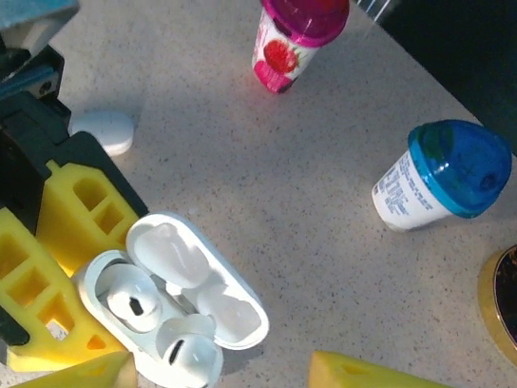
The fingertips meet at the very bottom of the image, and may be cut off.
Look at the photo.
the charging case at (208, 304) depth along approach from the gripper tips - 3.4 cm
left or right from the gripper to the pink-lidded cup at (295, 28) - right
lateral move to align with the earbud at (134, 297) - 2.6 cm left
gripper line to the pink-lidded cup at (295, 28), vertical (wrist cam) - 9.1 cm up
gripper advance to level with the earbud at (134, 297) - 2.3 cm
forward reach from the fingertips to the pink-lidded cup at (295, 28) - 34.6 cm
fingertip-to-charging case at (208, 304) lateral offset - 0.4 cm left
